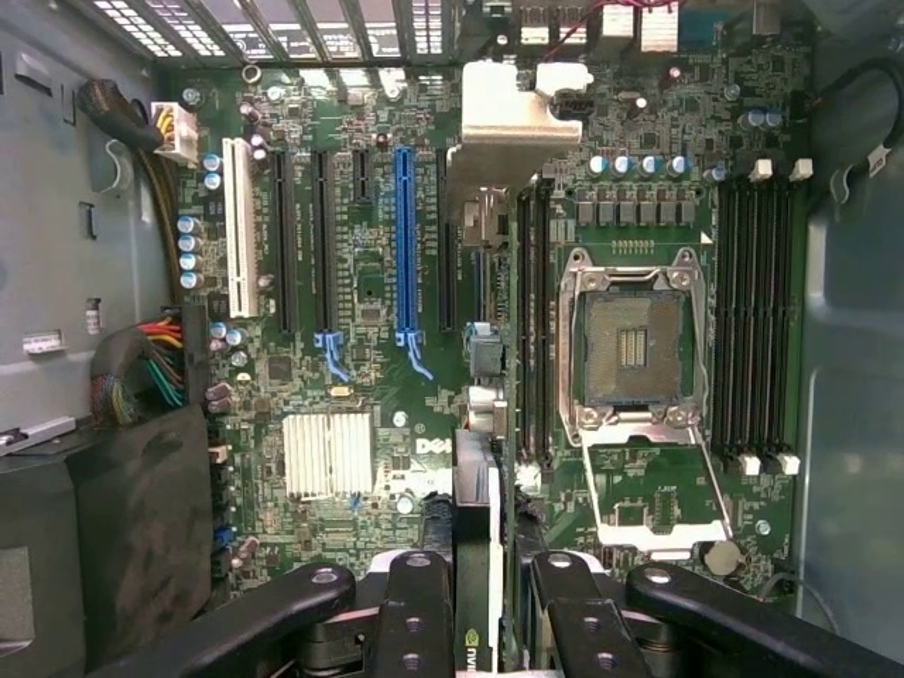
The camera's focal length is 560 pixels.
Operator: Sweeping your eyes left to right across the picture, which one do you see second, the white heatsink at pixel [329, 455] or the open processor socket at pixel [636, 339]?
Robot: The open processor socket.
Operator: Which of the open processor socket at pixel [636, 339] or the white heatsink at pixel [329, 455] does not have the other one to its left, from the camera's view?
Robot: The white heatsink.
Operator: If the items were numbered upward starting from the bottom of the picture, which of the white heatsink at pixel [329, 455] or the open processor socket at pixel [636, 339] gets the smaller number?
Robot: The white heatsink.
